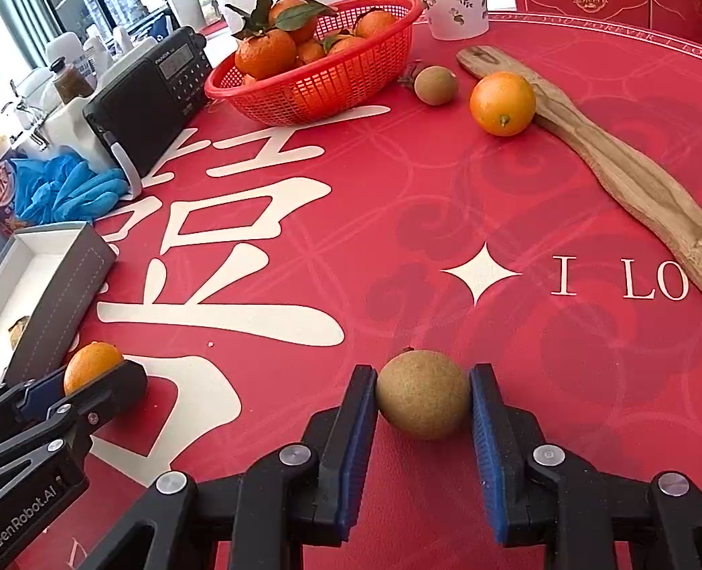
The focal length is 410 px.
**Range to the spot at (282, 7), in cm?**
It's about 25.7 centimetres away.

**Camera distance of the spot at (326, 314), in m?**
0.167 metres from the camera.

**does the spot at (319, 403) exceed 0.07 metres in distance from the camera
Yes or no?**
Yes.

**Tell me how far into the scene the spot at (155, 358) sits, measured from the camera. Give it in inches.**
The camera is 7.5 inches from the spot at (155, 358).

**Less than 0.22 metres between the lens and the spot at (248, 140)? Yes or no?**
No.

